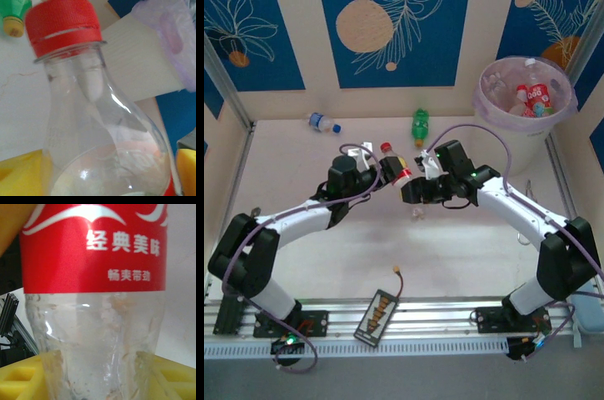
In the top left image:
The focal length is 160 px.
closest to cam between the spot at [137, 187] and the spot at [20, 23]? the spot at [137, 187]
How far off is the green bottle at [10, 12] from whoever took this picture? 27.4 centimetres
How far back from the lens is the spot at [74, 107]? 8.1 centimetres
